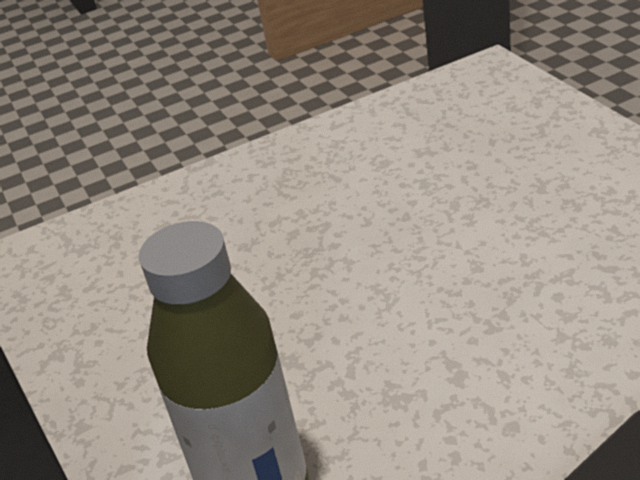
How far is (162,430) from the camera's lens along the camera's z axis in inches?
17.55

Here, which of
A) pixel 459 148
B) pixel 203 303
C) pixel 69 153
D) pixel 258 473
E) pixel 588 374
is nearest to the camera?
pixel 203 303

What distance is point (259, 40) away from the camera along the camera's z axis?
249.4cm

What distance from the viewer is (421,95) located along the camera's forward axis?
25.96 inches

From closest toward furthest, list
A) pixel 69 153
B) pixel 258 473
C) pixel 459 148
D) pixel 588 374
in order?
pixel 258 473, pixel 588 374, pixel 459 148, pixel 69 153

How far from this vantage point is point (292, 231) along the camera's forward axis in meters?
0.556

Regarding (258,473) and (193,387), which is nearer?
(193,387)

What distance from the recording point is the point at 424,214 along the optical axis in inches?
21.62

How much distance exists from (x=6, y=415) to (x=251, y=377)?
0.085m

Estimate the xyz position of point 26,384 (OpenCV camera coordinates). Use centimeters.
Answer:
(-15.3, 7.6, 48.5)

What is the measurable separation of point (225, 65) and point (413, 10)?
0.527m

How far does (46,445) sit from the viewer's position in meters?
0.332

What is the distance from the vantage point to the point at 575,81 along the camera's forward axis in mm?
2079

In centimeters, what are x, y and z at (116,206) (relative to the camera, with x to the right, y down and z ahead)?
(-13.3, -2.2, 60.6)

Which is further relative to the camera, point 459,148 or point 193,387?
point 459,148

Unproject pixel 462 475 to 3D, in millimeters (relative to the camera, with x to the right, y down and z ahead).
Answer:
(61, 101, 399)

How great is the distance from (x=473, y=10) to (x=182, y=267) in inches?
61.24

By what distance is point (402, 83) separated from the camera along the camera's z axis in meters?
0.677

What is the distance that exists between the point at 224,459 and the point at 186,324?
0.210 ft

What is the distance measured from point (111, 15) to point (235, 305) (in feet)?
8.604

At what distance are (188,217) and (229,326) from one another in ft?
0.870

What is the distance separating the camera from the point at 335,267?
0.523 meters

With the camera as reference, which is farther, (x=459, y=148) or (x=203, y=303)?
(x=459, y=148)
